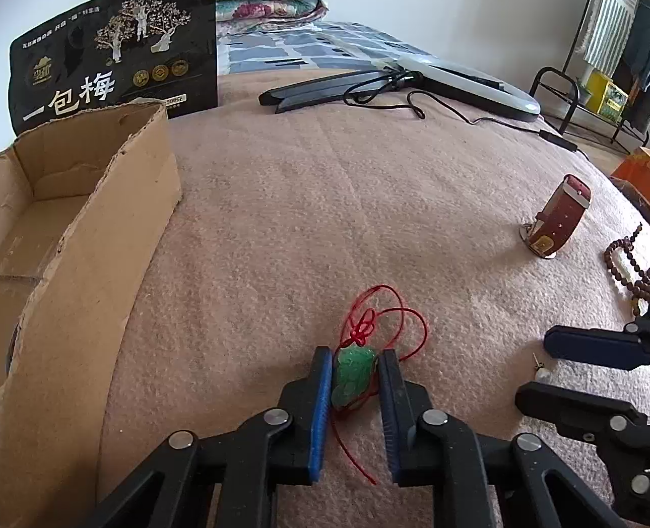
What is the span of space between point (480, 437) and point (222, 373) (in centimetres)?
9.2

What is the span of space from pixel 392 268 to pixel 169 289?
108mm

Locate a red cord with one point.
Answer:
(381, 308)

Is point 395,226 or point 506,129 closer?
point 395,226

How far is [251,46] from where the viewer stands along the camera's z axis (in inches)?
22.48

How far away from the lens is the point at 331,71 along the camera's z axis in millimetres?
369

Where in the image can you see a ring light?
(472, 87)

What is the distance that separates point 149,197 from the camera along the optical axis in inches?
5.14

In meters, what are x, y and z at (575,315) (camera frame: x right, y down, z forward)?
(0.145, 0.029, 0.136)

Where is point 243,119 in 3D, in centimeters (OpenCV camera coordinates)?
(-7.6, -13.2, 25.6)

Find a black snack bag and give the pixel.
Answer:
(115, 87)

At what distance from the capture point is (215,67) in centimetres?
24.7

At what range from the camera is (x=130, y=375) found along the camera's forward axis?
4.10 inches

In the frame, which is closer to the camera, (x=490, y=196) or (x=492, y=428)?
(x=492, y=428)

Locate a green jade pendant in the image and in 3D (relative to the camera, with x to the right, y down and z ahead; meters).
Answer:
(351, 376), at (0.009, 0.041, 0.109)

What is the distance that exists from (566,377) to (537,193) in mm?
171

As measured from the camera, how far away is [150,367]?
0.354 feet

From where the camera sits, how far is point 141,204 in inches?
4.85

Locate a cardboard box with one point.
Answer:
[74, 243]

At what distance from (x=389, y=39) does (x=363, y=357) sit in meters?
1.049

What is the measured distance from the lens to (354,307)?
134 mm

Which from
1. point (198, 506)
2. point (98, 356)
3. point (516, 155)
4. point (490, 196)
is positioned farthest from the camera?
point (516, 155)
